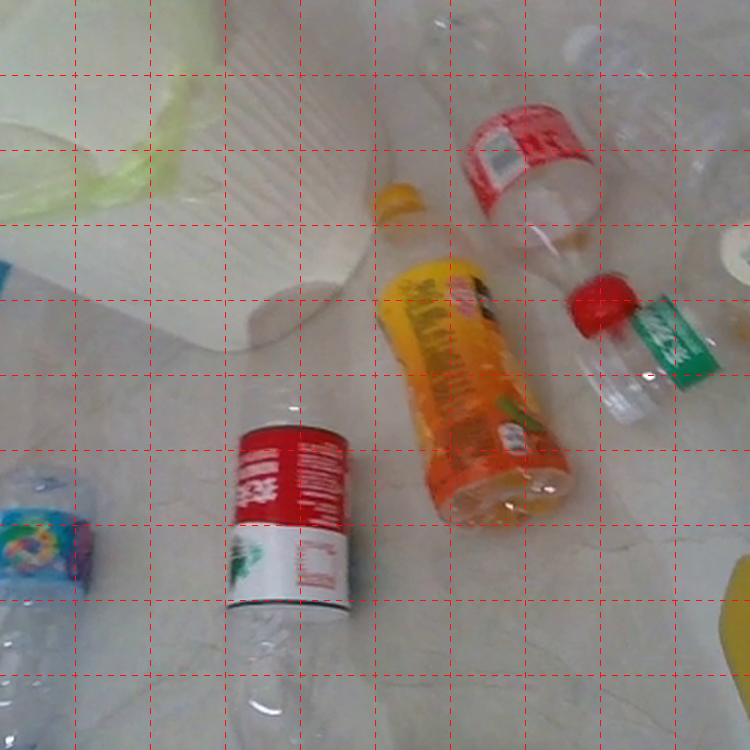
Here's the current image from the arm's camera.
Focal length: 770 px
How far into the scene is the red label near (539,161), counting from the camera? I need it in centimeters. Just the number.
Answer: 38.1
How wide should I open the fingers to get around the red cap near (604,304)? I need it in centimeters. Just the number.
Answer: 2.9
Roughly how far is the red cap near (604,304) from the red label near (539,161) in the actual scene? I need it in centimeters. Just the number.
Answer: 8.1
